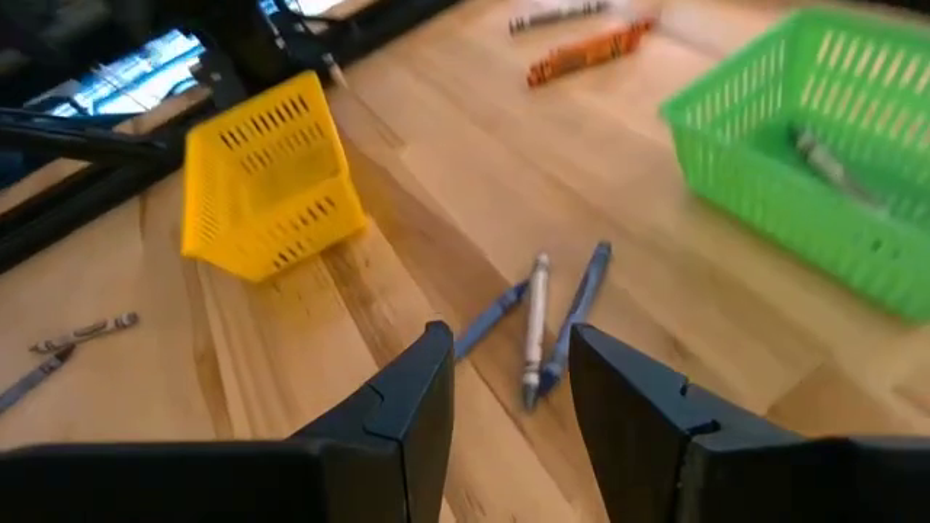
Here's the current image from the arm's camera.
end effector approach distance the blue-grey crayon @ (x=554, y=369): 4 inches.
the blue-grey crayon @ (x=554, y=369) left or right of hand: Right.
